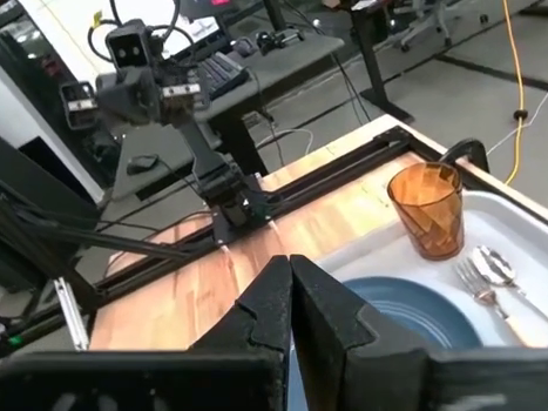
[request] Tell me the distance between the camera and the surface at (120, 82).
[reply] Approx. 0.44 meters
[request] What's the depth to the surface at (241, 40)?
[reply] Approx. 1.38 meters
[request] If I drew a straight line from the surface at (477, 106) to the surface at (495, 237), how long would it be?
[reply] Approx. 2.26 meters
[request] the surface at (315, 83) further than 2 meters from cam
[reply] Yep
[request] please estimate depth for the surface at (435, 316)
[reply] Approx. 0.45 meters
[request] How far are the surface at (120, 82) and the surface at (241, 40) from each other?
[reply] Approx. 1.05 meters
[request] Say the depth of the surface at (495, 237).
[reply] Approx. 0.53 meters
[request] Work out how far the surface at (477, 106) is from the camera's viewpoint.
[reply] Approx. 2.45 meters
